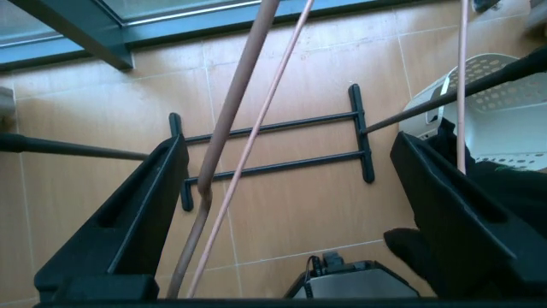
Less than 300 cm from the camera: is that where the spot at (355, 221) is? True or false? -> true
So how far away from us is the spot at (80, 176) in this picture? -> Close to 113.3 cm.
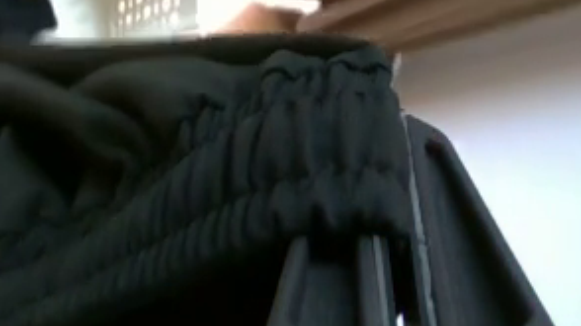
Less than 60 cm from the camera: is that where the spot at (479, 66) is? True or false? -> false
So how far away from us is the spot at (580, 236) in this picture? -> Close to 92.1 cm.
